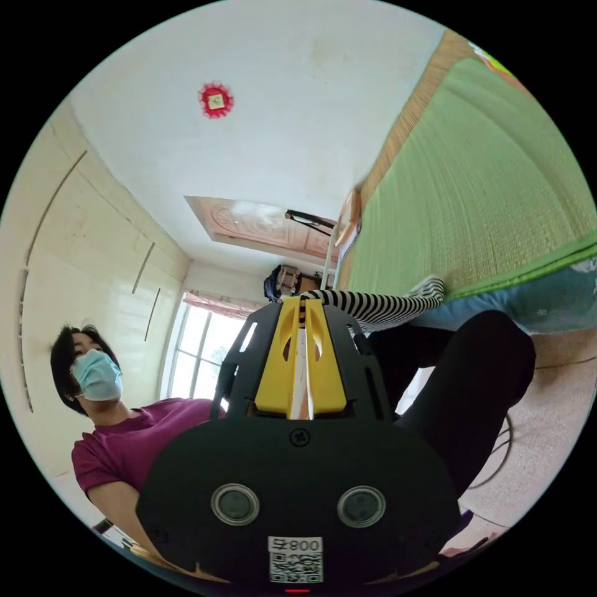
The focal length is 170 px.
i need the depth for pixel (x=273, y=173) About 1.35 metres.
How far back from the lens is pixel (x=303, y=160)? 1.17 metres from the camera.
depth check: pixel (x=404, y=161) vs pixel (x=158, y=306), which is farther It's pixel (x=158, y=306).
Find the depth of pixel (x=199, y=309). 4.09 metres, roughly.
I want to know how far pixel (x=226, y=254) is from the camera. I'd say 3.33 metres.
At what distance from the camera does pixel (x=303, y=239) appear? Somewhere near 2.56 metres.
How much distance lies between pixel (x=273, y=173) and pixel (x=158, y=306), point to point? ~3.77 metres
